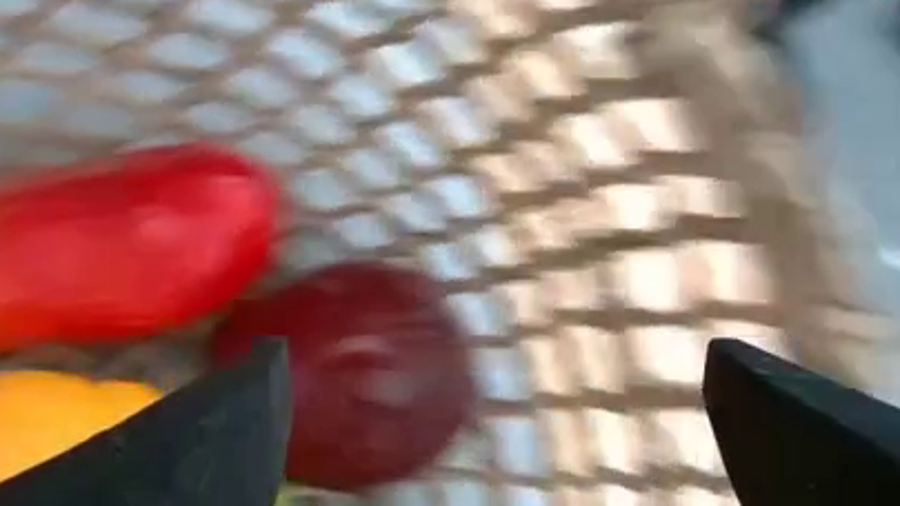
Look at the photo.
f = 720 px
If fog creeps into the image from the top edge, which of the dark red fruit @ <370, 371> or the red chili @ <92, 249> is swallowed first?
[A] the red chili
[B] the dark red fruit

[A]

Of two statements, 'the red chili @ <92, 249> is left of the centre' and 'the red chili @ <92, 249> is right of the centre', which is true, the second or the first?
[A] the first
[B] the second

[A]

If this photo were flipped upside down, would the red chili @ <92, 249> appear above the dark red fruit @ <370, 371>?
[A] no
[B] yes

[A]

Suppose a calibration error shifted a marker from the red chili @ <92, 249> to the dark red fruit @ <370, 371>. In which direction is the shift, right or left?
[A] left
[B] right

[B]

